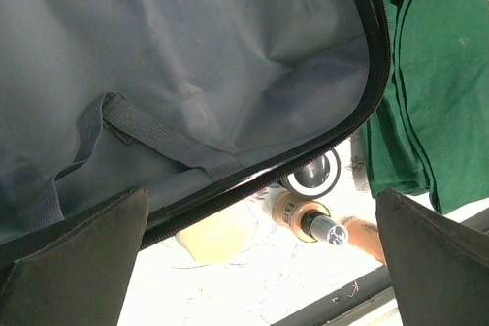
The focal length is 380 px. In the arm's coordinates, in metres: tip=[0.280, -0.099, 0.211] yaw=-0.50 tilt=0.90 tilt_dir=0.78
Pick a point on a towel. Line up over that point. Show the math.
Towel: pixel (427, 137)
Spot straight below the gripper: (207, 172)
Offset right in the picture ~ 0.220 m
Offset up in the picture ~ 0.025 m
Picture right, in the arm's axes = (cos(yaw), sin(yaw)) = (cos(-0.50), sin(-0.50)) = (0.878, -0.479)
Picture up, in the arm's axes = (-sin(yaw), cos(yaw)) = (0.479, 0.878)
Move = offset right * picture right + offset up * picture up = 0.220 * (0.878, -0.479) + 0.025 * (0.479, 0.878) = (0.205, -0.083) m
Goal = tip + move = (0.280, -0.099) + (0.205, -0.083) = (0.485, -0.182) m
Distance to move = sqrt(0.205**2 + (-0.083)**2) = 0.221 m
Lined up before the move (within 0.02 m)? 0.221 >= 0.02, so no
